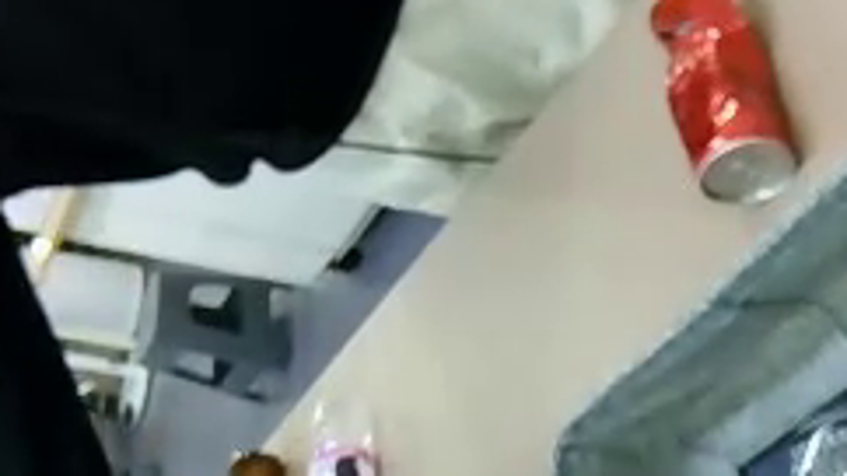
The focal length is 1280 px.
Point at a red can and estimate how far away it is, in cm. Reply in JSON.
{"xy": [726, 103], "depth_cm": 64.7}
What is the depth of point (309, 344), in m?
3.737
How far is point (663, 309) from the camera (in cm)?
74.6
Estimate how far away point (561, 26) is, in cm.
97.8
